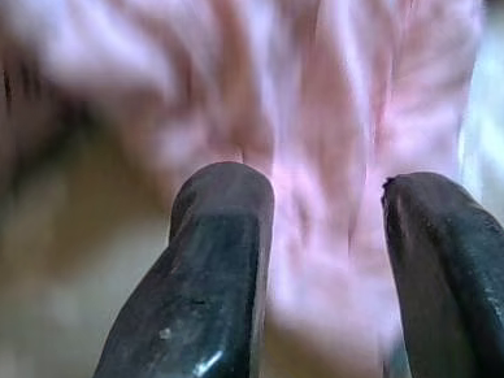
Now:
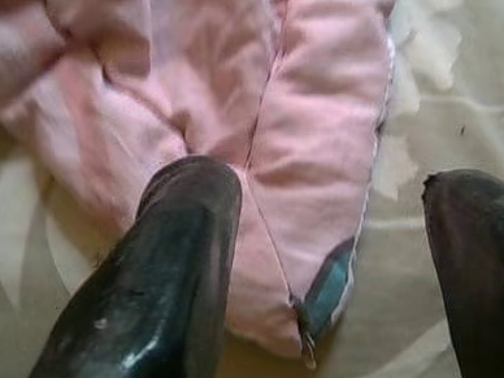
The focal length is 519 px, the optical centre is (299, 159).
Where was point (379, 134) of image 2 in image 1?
hidden
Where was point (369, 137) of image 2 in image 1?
hidden
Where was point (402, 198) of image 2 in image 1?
hidden
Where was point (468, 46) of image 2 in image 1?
out of view
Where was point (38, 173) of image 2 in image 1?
hidden
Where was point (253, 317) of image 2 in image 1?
[349, 365]
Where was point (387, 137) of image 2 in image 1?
hidden
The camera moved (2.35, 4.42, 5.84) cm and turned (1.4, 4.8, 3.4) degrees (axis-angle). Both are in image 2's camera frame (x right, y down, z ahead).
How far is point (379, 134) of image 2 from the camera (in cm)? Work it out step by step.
In image 1: hidden, so can't triangulate
Estimated depth ~ 22.1 cm
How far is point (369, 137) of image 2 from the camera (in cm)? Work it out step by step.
In image 1: hidden, so can't triangulate
Estimated depth ~ 20.3 cm
